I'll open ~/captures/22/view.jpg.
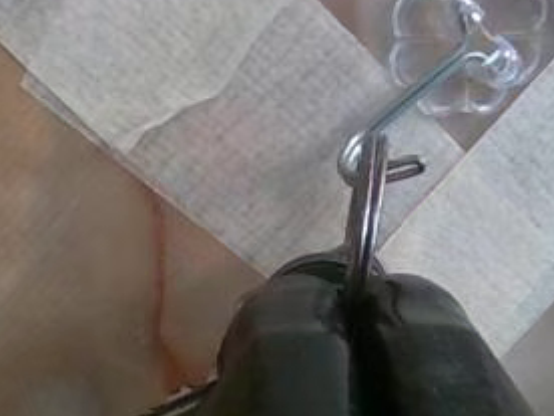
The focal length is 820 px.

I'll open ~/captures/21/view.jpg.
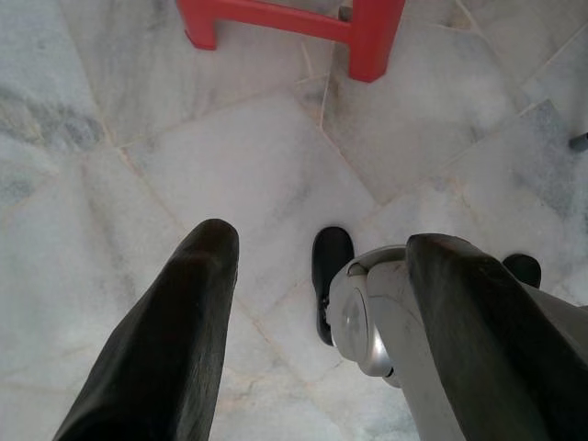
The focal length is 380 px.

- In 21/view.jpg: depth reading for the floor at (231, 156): 0.634 m
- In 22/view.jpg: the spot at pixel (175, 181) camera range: 0.116 m
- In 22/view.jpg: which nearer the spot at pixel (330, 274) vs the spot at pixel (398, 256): the spot at pixel (330, 274)
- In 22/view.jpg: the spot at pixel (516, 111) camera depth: 0.128 m
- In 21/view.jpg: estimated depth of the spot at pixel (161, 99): 0.636 m
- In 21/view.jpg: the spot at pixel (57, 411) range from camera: 0.658 m
